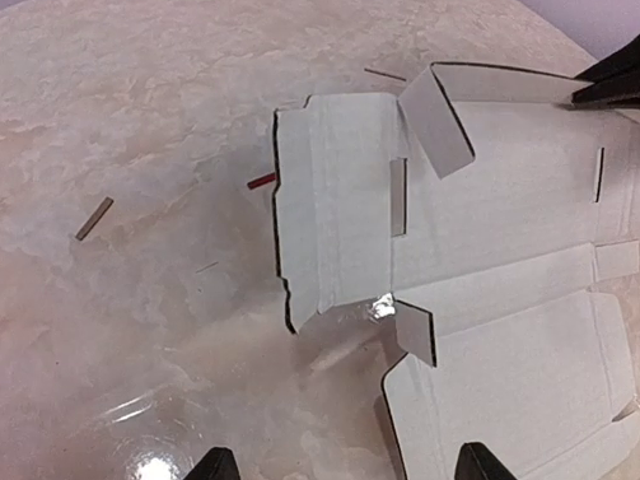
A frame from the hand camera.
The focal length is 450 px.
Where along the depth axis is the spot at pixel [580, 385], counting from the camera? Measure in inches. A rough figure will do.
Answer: 8
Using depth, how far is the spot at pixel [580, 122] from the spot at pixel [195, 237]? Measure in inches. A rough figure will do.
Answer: 8
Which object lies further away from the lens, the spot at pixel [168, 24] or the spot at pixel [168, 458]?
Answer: spot at pixel [168, 24]
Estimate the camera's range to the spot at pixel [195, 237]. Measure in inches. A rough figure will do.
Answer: 9
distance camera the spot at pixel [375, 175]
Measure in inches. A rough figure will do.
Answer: 6
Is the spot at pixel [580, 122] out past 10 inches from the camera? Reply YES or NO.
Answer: NO
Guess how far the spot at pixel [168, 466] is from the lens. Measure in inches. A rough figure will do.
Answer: 6
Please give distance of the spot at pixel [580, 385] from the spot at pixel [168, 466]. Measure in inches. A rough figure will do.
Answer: 8
